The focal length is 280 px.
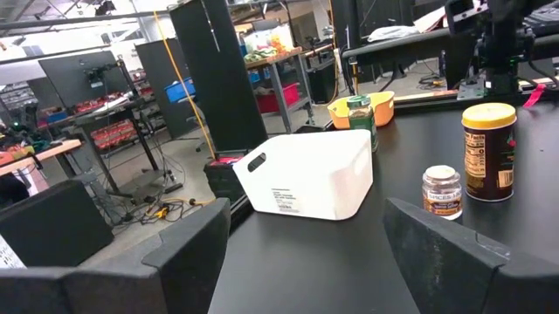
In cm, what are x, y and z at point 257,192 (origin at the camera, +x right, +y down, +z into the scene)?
(-3.8, 5.0, 43.6)

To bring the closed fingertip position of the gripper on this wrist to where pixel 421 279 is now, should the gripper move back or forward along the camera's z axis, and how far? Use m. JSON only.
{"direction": "back", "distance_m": 0.027}

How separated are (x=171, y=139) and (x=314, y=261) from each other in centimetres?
517.0

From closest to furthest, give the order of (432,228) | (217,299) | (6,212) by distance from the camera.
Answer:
(432,228)
(217,299)
(6,212)

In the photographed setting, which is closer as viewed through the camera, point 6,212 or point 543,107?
point 543,107

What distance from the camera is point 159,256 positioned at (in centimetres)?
6.2

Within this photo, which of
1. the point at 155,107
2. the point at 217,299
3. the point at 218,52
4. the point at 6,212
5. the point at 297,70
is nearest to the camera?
the point at 217,299

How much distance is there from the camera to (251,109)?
2.882m

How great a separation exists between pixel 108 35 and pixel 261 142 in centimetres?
389.0

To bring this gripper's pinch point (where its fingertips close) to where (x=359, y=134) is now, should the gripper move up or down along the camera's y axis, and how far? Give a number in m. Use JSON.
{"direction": "up", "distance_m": 0.058}

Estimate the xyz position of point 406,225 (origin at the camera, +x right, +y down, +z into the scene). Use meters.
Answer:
(0.039, 0.021, 0.089)

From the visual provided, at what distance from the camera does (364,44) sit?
1.132 m

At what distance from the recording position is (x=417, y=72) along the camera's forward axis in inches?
175.39

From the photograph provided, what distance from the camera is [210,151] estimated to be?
12.890 ft

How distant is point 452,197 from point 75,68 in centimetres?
305.4

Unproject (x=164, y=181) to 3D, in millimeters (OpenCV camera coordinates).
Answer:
(-1350, 252, 3246)

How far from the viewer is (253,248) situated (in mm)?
385

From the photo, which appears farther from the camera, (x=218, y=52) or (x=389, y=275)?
(x=218, y=52)

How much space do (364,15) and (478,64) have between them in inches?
25.78

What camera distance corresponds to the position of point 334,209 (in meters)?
0.376

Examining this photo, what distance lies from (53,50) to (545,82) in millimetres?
5980

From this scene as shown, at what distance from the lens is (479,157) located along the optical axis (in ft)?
1.069

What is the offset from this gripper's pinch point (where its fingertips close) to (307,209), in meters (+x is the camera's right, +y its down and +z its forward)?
(0.025, 0.051, 0.291)

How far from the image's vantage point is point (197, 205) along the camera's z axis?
253.6 centimetres

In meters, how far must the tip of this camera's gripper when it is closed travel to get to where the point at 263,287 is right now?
0.243

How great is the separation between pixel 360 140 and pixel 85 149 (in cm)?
321.7

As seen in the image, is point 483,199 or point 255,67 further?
point 255,67
